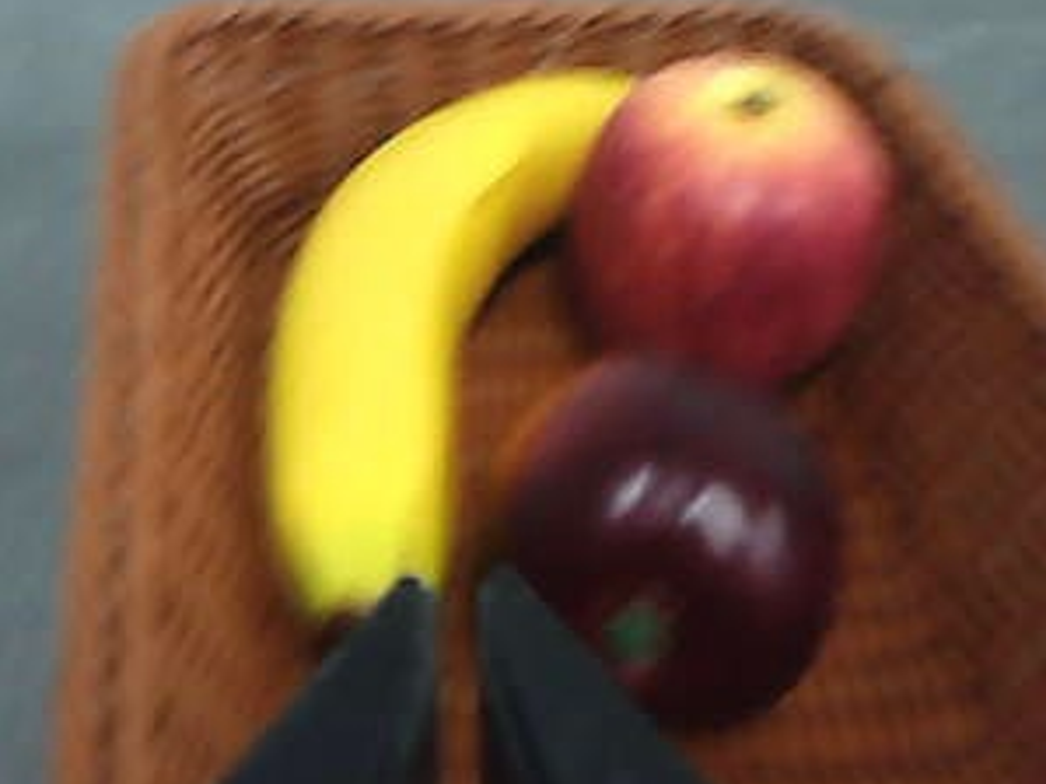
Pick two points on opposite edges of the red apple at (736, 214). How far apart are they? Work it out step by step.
Real size: about 6.7 cm
Edge pixels: (586, 173), (883, 254)
Apparent size = sqrt((883 - 586)^2 + (254 - 173)^2) = 308 px
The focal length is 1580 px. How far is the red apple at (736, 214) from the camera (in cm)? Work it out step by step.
Depth = focal length * real size / apparent size = 1580 * 6.7 / 308 = 34.4 cm
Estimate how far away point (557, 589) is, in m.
0.264
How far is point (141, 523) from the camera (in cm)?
25.2
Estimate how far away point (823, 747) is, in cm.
28.6
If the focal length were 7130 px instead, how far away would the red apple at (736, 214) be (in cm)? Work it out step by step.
Depth = focal length * real size / apparent size = 7130 * 6.7 / 308 = 155.1 cm
